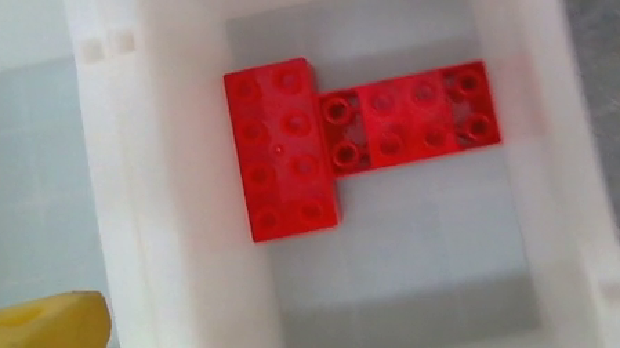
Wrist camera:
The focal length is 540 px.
(1) Grasp planning: width of the red rectangular plastic brick at [274, 100]?
Solution: 3.0 centimetres
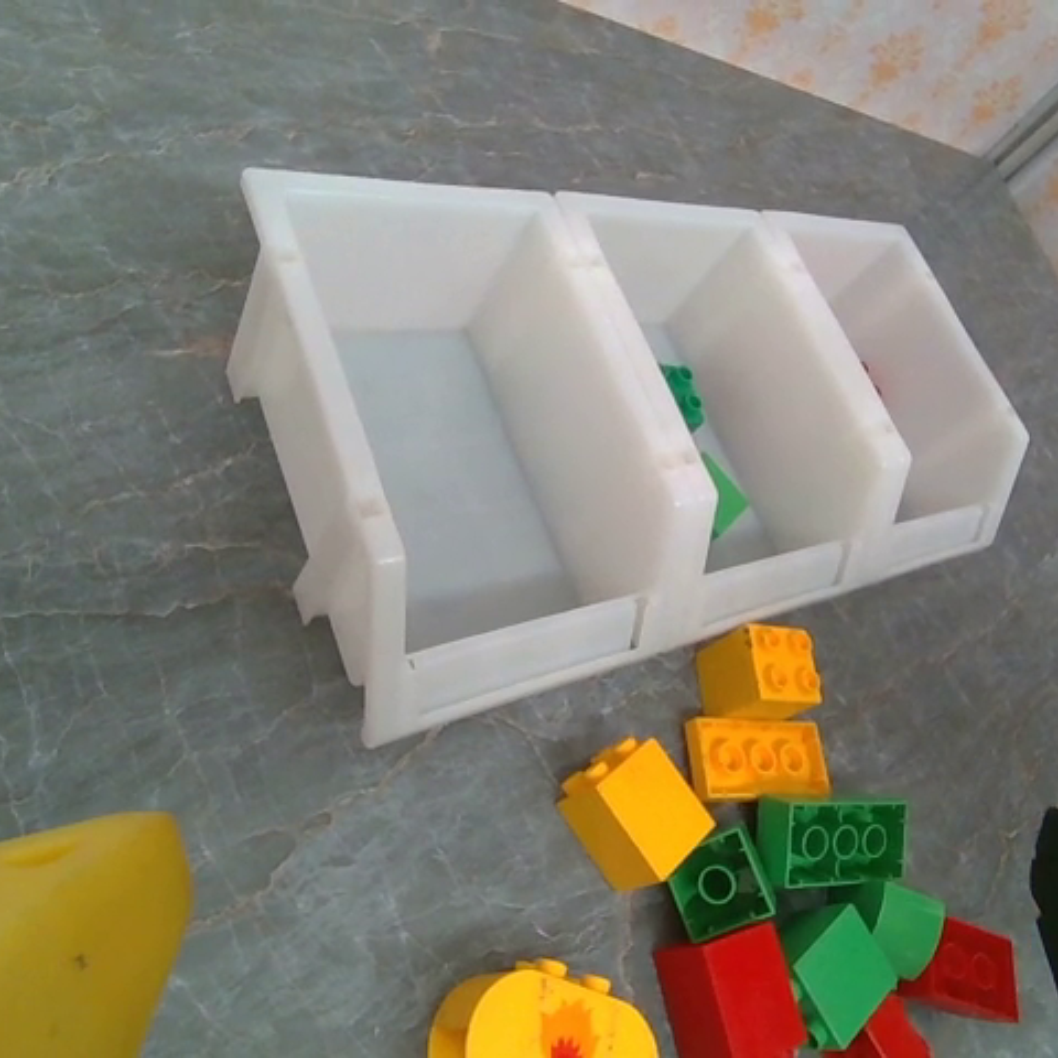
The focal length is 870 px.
(2) Grasp planning: width of the green brick at [719, 887]?
Solution: 3.2 centimetres
